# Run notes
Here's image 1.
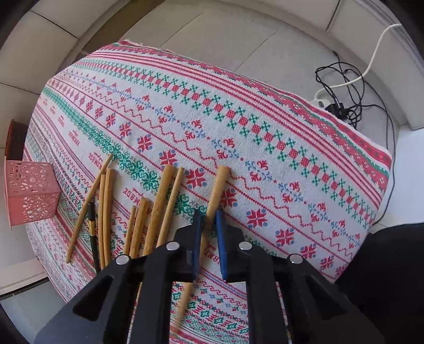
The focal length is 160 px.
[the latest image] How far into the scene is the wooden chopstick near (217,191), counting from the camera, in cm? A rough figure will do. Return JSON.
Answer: {"estimate_cm": 12}
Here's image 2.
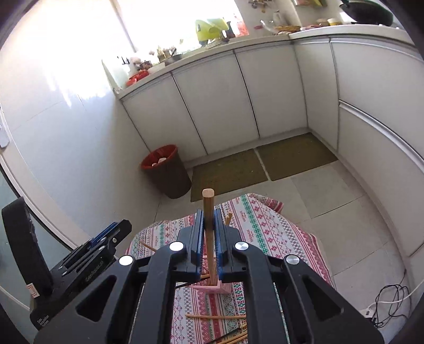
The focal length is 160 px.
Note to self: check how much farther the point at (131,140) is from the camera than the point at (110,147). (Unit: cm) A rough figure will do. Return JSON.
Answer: {"estimate_cm": 20}
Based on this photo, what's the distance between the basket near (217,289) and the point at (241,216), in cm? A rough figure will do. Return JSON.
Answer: {"estimate_cm": 26}
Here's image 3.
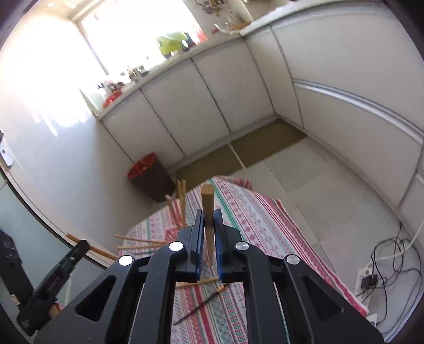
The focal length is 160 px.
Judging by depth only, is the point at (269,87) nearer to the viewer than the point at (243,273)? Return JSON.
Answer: {"estimate": false}
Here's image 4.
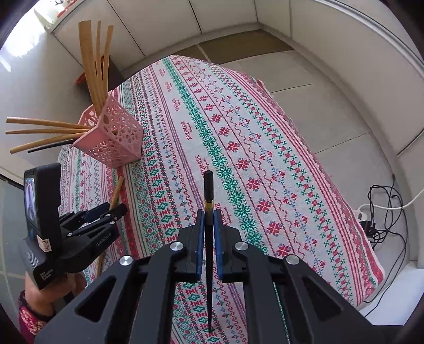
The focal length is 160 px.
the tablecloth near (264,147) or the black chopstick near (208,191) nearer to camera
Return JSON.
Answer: {"estimate": "black chopstick"}
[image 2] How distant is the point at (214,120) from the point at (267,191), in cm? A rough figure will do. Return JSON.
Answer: {"estimate_cm": 57}
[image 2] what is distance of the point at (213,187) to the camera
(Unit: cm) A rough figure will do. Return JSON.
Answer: {"estimate_cm": 104}
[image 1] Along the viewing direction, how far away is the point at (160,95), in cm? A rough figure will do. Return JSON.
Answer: {"estimate_cm": 13}
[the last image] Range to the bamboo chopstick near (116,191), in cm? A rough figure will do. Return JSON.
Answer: {"estimate_cm": 24}
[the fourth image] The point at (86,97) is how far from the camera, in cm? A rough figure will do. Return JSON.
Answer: {"estimate_cm": 71}
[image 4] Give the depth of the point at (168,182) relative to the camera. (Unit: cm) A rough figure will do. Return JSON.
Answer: {"estimate_cm": 22}
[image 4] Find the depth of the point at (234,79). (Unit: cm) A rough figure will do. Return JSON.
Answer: {"estimate_cm": 26}
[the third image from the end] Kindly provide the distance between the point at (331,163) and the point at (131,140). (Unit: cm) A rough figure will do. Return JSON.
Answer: {"estimate_cm": 128}
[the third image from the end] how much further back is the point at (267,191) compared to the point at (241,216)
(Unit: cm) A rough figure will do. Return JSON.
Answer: {"estimate_cm": 37}
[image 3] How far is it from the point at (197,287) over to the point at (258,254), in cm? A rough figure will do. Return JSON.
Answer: {"estimate_cm": 37}
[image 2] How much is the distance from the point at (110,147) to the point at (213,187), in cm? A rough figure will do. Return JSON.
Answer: {"estimate_cm": 67}
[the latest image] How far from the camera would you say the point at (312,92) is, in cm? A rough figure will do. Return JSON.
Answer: {"estimate_cm": 50}
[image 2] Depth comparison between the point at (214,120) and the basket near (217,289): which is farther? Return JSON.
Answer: {"estimate": "point at (214,120)"}
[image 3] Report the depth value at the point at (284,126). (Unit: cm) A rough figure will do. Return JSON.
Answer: {"estimate_cm": 111}
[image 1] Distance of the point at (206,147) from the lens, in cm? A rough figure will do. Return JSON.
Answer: {"estimate_cm": 12}
